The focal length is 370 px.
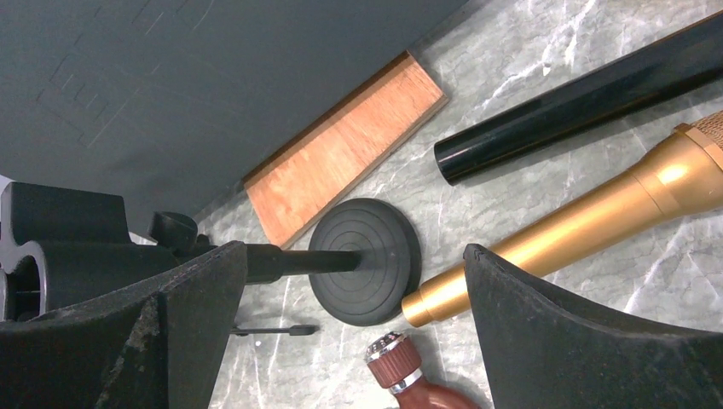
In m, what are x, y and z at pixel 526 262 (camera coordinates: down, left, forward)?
(0.037, -0.100, 0.233)

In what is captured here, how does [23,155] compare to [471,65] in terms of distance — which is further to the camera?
[23,155]

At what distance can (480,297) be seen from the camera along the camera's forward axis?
4.98 inches

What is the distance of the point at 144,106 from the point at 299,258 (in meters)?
0.197

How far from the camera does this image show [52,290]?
0.331ft

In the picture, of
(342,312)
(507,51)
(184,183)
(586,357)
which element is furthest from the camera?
(184,183)

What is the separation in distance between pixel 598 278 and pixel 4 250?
0.980 feet

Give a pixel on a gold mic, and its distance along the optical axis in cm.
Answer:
(588, 213), 21.4 cm

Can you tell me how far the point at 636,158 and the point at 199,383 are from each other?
0.265 m

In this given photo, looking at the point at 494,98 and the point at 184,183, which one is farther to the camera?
the point at 184,183

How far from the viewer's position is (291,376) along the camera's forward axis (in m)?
0.358

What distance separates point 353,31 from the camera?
281 millimetres

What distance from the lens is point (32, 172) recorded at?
1.156ft

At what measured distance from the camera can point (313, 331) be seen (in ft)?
1.126

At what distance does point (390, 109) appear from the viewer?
317 mm

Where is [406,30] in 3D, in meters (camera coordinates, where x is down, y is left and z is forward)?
(-0.133, -0.029, 0.283)

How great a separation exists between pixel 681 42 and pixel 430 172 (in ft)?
0.563

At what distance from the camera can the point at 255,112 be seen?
1.070 feet
